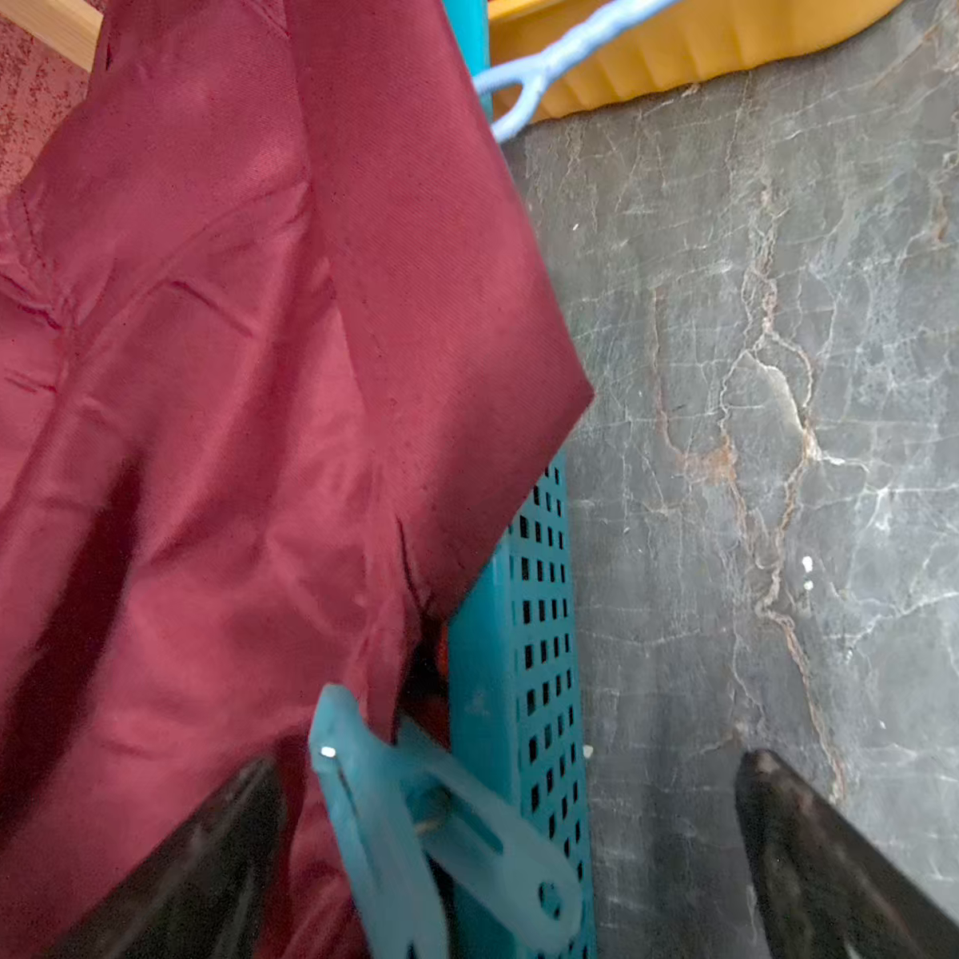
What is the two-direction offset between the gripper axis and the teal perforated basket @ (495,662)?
Left by 0.3 cm, up by 1.6 cm
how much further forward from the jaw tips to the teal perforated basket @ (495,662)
About 1.0 cm
